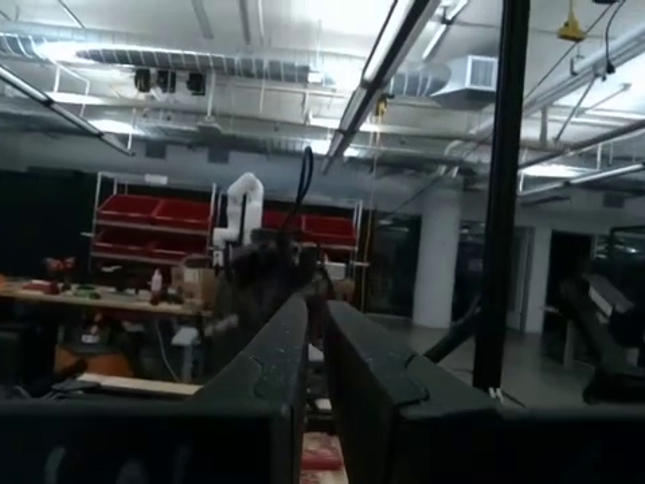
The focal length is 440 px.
### Depth reading at the surface at (x=483, y=309)? A rough figure will do. Tell me briefly.
Looks like 0.8 m.

### Compute the depth of the surface at (x=97, y=59) in camera coordinates. A rough figure will do. Tell me briefly.
3.6 m from the camera.

### Is the surface at (x=155, y=327) less than 1.2 m away from where the picture was taken?
No.

### What's the as-the-crow-flies distance from the surface at (x=483, y=309) to the surface at (x=116, y=148)? A rough figure will do. Tell me briefly.
Estimated: 4.7 m.

